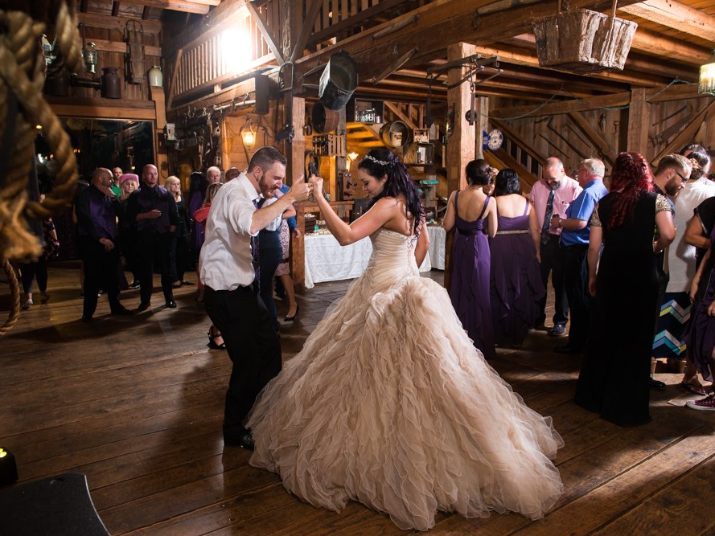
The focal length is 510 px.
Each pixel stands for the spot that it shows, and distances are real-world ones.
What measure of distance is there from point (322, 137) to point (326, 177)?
9.99 feet

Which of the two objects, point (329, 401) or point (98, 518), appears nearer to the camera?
point (98, 518)

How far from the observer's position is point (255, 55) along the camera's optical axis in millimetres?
7904

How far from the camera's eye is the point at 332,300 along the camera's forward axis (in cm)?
634

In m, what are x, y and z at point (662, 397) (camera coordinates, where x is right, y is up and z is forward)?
(2.10, -0.89, 3.55)

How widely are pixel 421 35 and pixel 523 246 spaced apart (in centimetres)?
226

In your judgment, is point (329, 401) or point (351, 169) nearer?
point (329, 401)

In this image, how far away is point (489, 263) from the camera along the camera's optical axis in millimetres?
4416

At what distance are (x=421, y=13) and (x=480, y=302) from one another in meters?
2.82

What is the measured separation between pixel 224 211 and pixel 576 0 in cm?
307

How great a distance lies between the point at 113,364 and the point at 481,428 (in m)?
3.19

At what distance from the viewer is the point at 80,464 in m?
2.61

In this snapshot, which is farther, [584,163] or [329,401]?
[584,163]

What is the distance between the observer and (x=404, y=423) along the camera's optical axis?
7.28 ft

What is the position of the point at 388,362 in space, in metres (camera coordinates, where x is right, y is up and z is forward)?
(0.14, -0.44, 2.34)

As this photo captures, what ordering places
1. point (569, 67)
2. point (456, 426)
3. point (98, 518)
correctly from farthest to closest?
point (569, 67) > point (456, 426) > point (98, 518)

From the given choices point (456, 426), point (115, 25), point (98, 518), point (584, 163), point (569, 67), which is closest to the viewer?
point (98, 518)

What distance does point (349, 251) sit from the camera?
25.2 ft

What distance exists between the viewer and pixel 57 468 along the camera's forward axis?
257 cm

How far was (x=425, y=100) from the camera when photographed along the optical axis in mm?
9971

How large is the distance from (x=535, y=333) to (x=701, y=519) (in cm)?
295

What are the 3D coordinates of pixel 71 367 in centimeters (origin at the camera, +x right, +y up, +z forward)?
(-232, -81, 407)

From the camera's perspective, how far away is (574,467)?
2612 mm
